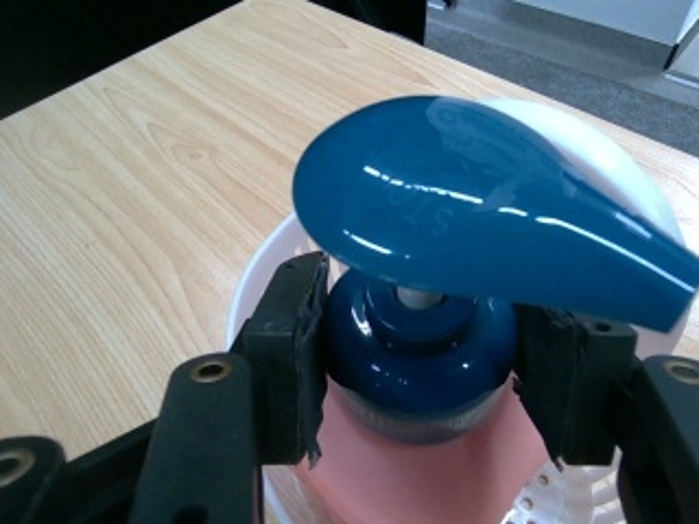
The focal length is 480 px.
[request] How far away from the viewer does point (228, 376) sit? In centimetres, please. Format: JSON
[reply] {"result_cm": 6.8}
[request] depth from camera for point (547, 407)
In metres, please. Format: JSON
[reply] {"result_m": 0.080}
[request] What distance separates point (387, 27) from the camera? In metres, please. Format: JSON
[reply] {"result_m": 1.399}
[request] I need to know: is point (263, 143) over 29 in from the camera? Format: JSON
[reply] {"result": false}
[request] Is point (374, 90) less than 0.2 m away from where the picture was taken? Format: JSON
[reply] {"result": false}
